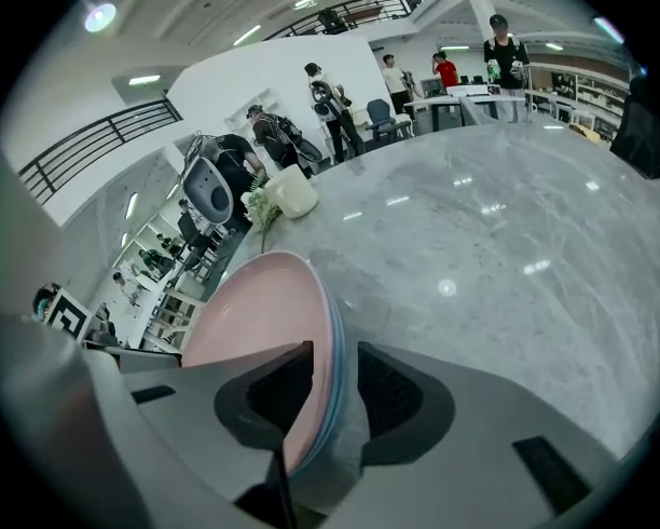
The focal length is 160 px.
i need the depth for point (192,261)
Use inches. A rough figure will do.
79 in.

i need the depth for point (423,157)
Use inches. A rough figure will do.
11 in.

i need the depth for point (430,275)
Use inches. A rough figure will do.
6 in.

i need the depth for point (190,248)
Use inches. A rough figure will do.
75 in.

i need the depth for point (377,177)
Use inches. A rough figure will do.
12 in.

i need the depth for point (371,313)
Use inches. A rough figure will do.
6 in.

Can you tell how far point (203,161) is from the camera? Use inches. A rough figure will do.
29 in.

